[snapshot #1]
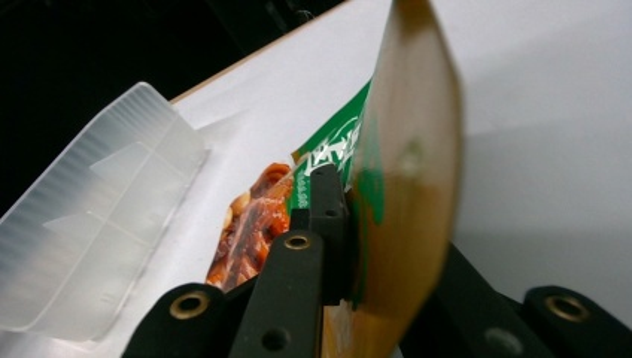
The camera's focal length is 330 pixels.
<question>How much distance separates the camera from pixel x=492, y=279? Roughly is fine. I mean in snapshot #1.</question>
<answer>12 cm</answer>
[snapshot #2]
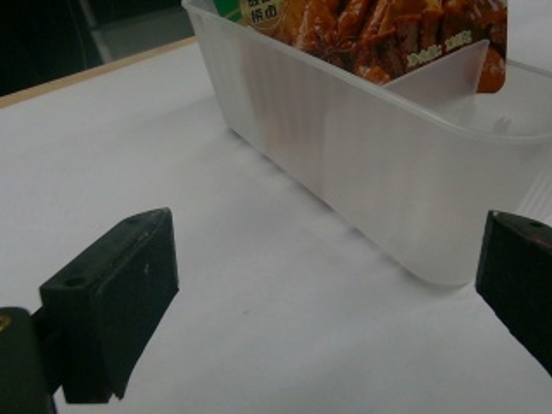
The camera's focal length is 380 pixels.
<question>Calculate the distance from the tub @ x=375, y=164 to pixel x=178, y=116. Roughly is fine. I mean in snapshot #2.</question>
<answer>21 cm</answer>
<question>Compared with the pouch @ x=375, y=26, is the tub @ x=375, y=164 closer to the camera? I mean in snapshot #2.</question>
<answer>yes</answer>
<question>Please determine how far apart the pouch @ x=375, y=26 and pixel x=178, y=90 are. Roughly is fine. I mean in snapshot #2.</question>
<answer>20 cm</answer>
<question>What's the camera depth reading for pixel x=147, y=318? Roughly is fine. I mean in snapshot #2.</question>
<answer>8 cm</answer>
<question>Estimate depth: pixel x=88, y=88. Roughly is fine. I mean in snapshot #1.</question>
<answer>122 cm</answer>
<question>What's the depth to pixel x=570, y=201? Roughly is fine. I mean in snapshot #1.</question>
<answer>13 cm</answer>
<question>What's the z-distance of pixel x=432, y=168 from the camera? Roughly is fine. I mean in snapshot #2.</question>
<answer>13 cm</answer>
